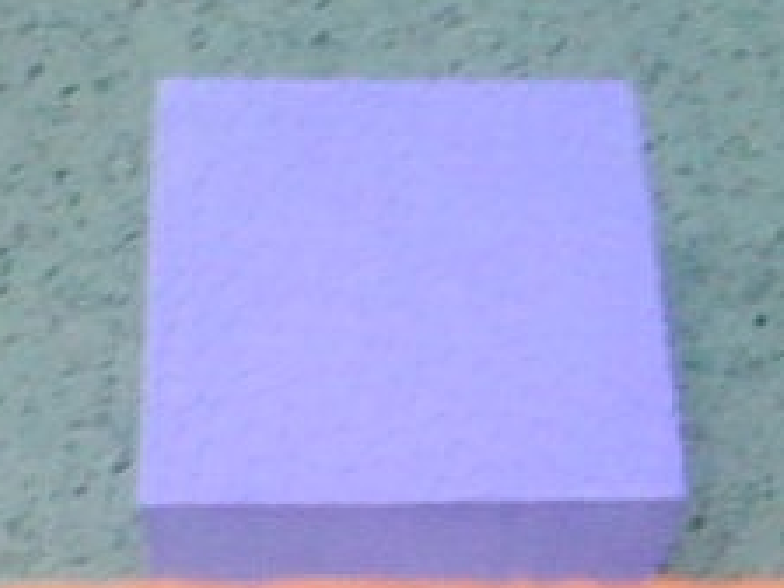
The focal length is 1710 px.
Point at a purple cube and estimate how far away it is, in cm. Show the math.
Location: (404, 320)
Edges: (148, 329), (666, 329)
Apparent size = 666 − 148 = 518 px
True size ≈ 6.0 cm
Distance = focal length × true size / apparent size = 1710 × 6.0 / 518 = 19.8 cm
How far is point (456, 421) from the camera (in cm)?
19.1
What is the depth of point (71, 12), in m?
0.300
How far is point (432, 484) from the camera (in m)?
0.187
